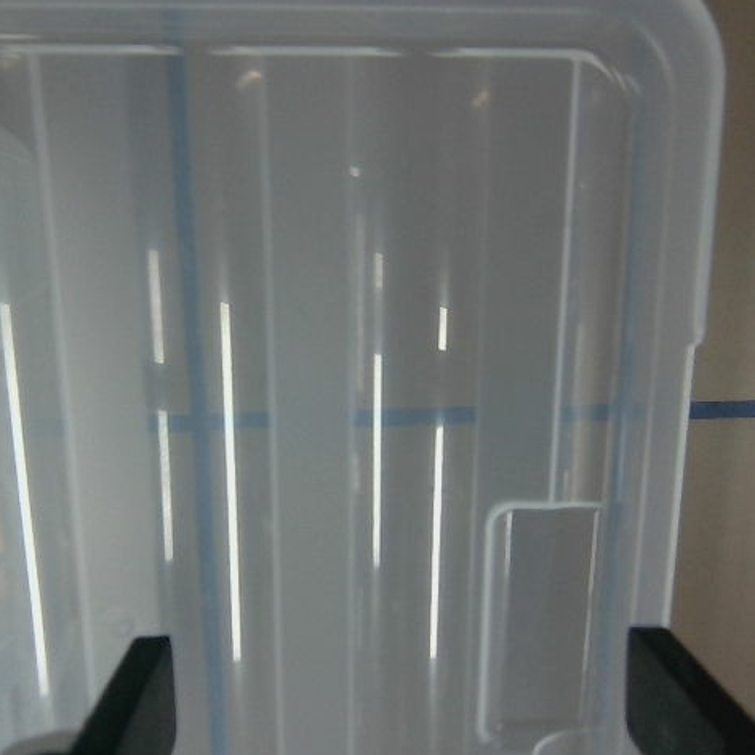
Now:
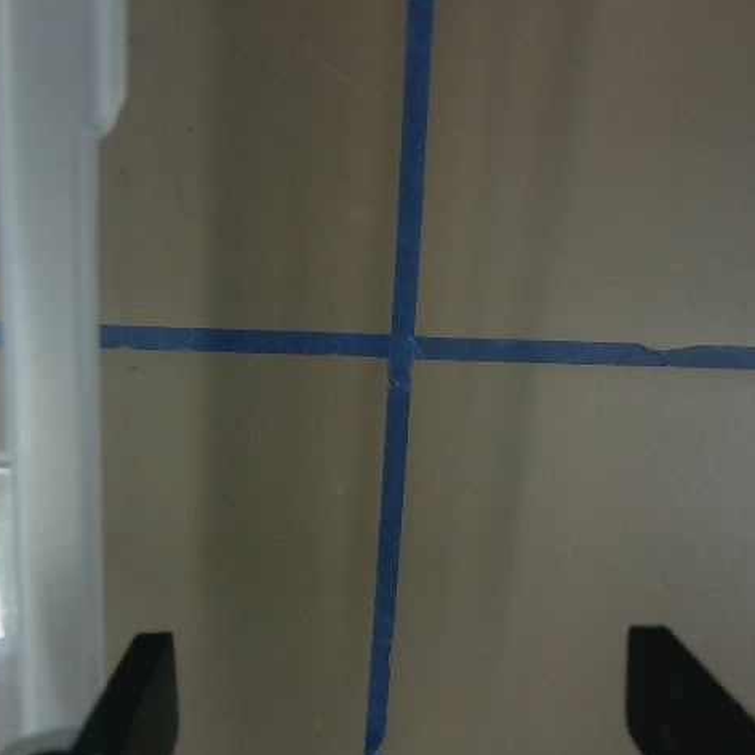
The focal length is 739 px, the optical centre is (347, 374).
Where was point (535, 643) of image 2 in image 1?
[723, 634]
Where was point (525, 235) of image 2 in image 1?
[712, 326]
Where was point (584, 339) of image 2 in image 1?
out of view
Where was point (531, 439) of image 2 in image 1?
[719, 475]
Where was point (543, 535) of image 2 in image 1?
[728, 548]
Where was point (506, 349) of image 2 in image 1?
[699, 409]
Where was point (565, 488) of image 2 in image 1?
[745, 512]
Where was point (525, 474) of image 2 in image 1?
[714, 502]
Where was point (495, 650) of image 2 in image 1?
[692, 641]
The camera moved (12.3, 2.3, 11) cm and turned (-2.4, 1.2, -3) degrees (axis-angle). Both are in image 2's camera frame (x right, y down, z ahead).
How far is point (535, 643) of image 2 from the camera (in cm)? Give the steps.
Same point in image 1: (723, 634)
Lens distortion: small
With the camera's turn undone = (723, 634) rotated by (2.4, -1.2, 3) degrees = (686, 616)
Shift in x = 686 - 535 = 151 px
Pixels from centre = 686 - 347 = 339 px
Depth = (focal length * move right - pixels from centre * move ahead) / shift = (739 * 12.3 - 339 * 11) / 151 = (9089.7 - 3729) / 151 = 5360.7 / 151 = 35.5 cm
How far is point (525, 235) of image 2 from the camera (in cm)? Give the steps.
Same point in image 1: (712, 326)
Lens distortion: small
With the camera's turn undone = (712, 326) rotated by (2.4, -1.2, 3) degrees = (697, 314)
Shift in x = 697 - 525 = 172 px
Pixels from centre = 697 - 347 = 350 px
Depth = (focal length * move right - pixels from centre * move ahead) / shift = (739 * 12.3 - 350 * 11) / 172 = (9089.7 - 3850) / 172 = 5239.7 / 172 = 30.5 cm
